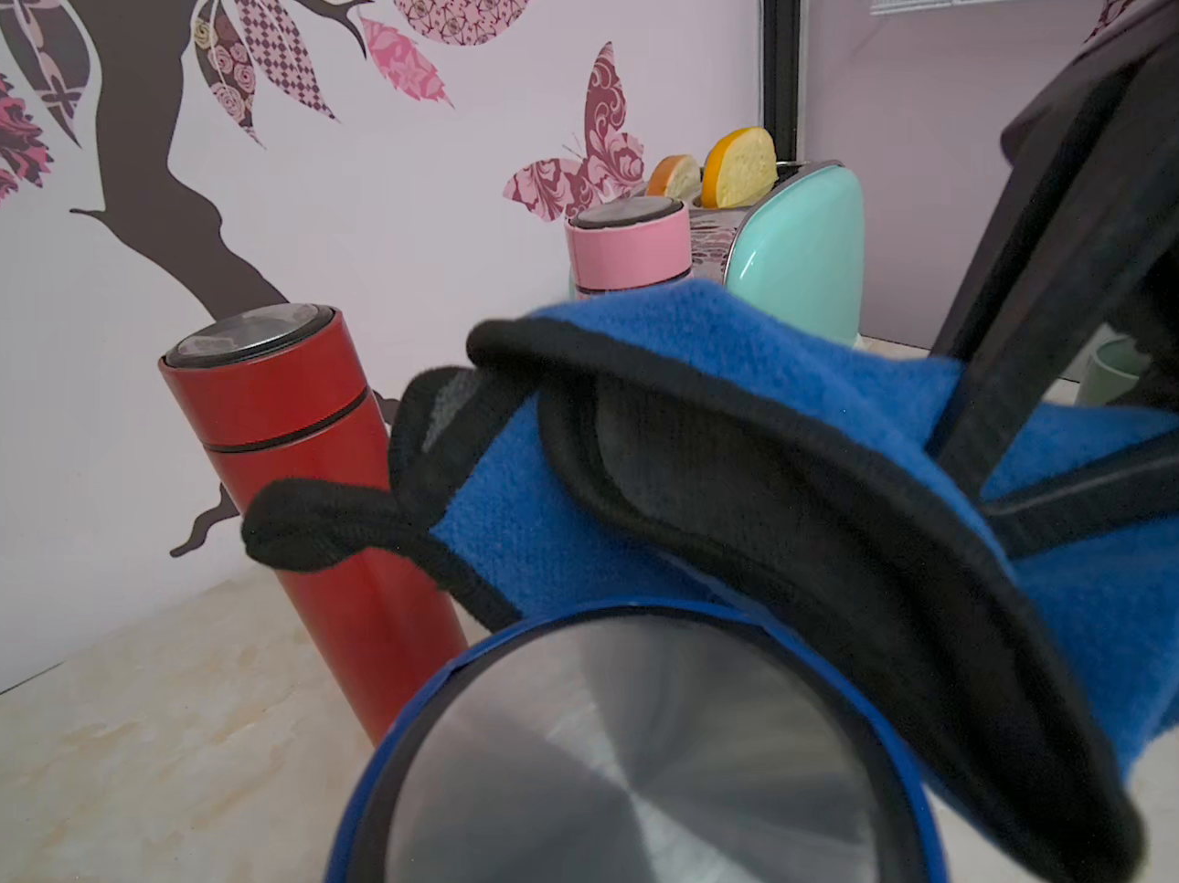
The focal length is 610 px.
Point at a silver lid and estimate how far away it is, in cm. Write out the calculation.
Pixel: (634, 869)
Opposite edges: (386, 855), (878, 855)
Apparent size = 878 - 386 = 492 px
True size ~ 5.4 cm
Distance = focal length * true size / apparent size = 610 * 5.4 / 492 = 6.7 cm
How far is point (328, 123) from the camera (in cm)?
46.5
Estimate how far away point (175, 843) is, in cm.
31.5
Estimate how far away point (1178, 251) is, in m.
0.095
